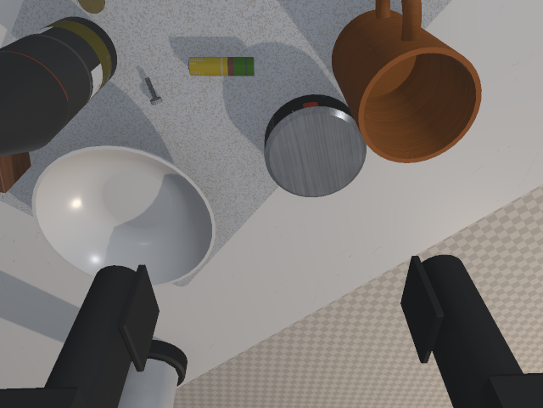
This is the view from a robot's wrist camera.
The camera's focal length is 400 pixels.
Operator: How big is the gap between the gripper tips and the point at [41, 252], in centimeters? Round it. Just the number.
Robot: 40
Operator: left or right of the jaws: the battery
Robot: left
Operator: How far to the left or right of where the gripper is pointing is the bottle, in centimeters? Round it.
Robot: 12 left
Operator: Does the end effector need a leftward or rightward shift to align with the can?
Robot: right
Operator: Along the approach axis only, how far from the fingertips to the bowl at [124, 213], in centimeters? Round it. Just the number.
Robot: 24
Operator: Could you work out how far sideways the hand has to go to line up with the bowl, in centimeters? Round it.
Robot: 15 left
Operator: The battery: how far in front of the fingers, along the direction the hand points, in centimeters? Round it. Just the number.
Robot: 23
